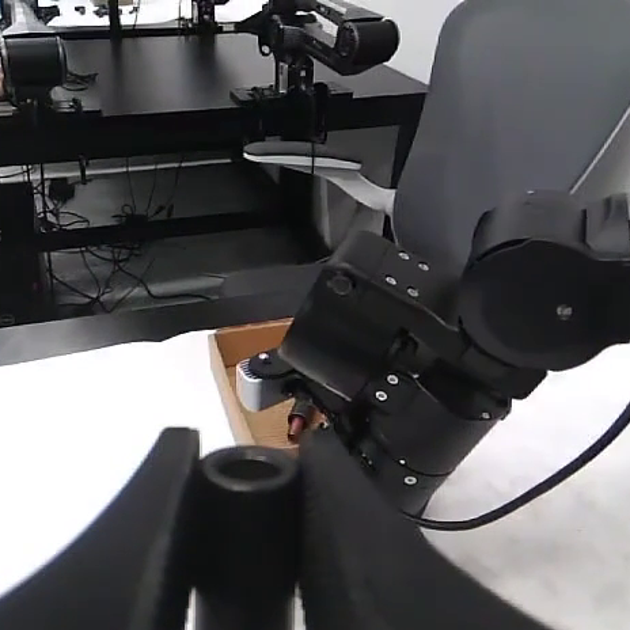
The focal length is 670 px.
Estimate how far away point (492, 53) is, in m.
1.159
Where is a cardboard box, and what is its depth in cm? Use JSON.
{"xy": [232, 345], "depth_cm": 60.8}
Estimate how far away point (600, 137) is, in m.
0.935
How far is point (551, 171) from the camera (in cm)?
100.9
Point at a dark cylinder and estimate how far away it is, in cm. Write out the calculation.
Position in the image: (247, 515)
Opposite edges: (197, 548), (297, 550)
Apparent span = √((297 − 197)² + (550 − 548)²) = 100 px
Actual span ≈ 1.6 cm
Depth = focal length × actual span ÷ apparent span = 670 × 1.6 ÷ 100 = 10.7 cm
